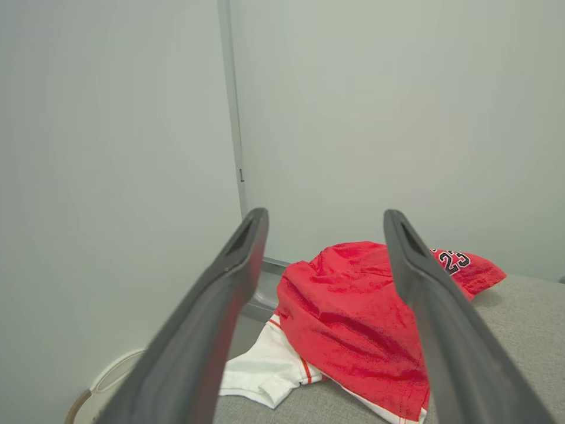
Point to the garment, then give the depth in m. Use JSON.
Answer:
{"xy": [353, 318], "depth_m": 0.288}

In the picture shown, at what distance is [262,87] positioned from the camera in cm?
85.4

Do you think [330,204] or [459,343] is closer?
[459,343]

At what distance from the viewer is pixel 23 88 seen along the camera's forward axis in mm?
405

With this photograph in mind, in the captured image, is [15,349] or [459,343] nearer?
[459,343]

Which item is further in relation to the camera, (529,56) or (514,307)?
(529,56)

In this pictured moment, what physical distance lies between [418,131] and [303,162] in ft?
1.104

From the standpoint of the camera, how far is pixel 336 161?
2.655ft

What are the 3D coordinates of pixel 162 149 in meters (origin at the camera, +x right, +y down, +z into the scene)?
(-0.231, -0.122, 0.579)

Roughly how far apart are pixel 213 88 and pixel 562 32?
72.9 centimetres

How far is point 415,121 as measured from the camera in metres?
0.667

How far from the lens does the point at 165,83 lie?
0.559 meters

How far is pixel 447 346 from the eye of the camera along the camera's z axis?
5.8 cm

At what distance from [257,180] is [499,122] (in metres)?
0.701

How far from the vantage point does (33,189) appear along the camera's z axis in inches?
17.15

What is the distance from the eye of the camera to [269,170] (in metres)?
0.939

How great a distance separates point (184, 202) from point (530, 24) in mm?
807

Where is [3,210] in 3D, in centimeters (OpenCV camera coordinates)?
(-37.3, -0.2, 41.2)
